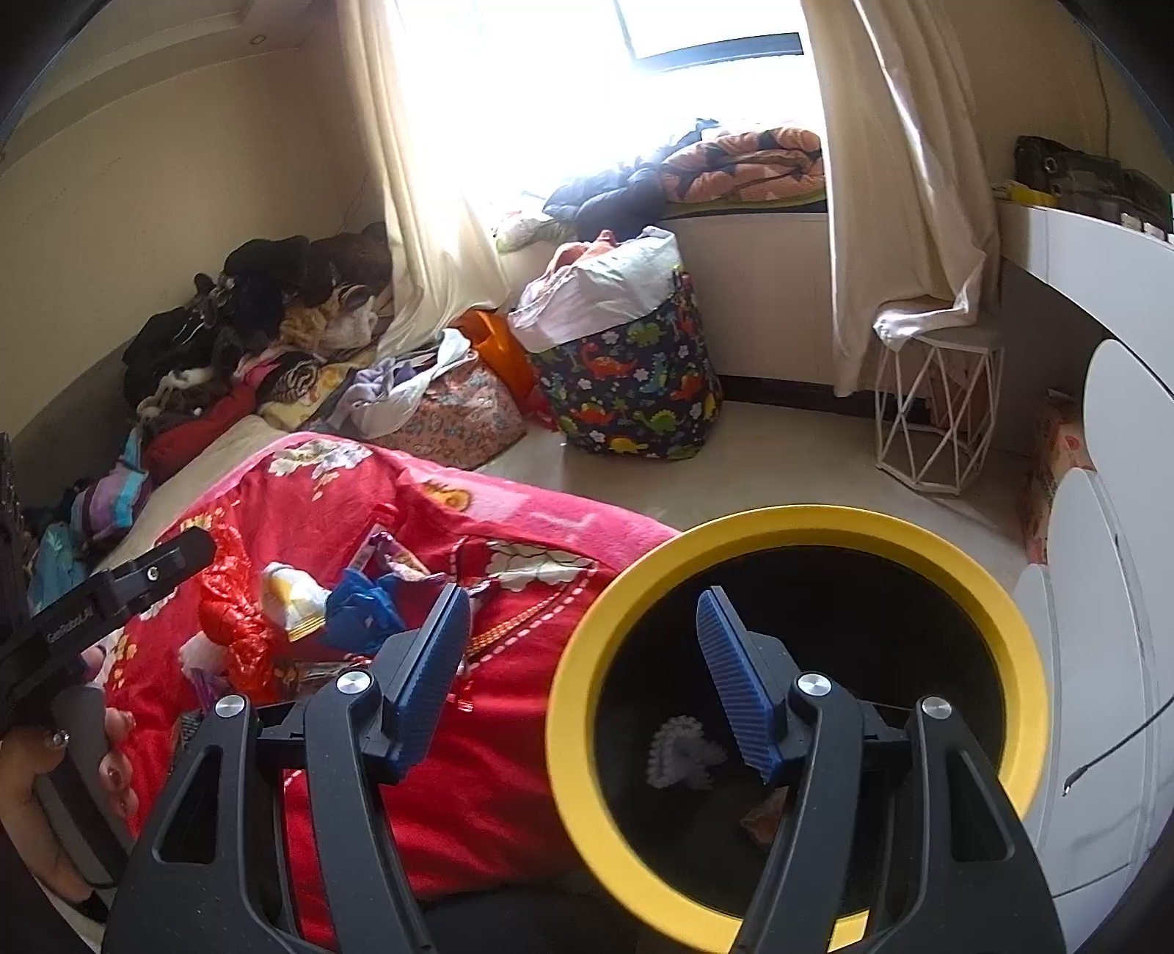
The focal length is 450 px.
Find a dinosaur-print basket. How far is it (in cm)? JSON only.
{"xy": [637, 385], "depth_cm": 115.3}
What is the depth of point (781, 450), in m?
1.22
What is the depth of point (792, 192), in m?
0.97
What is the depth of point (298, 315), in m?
1.41
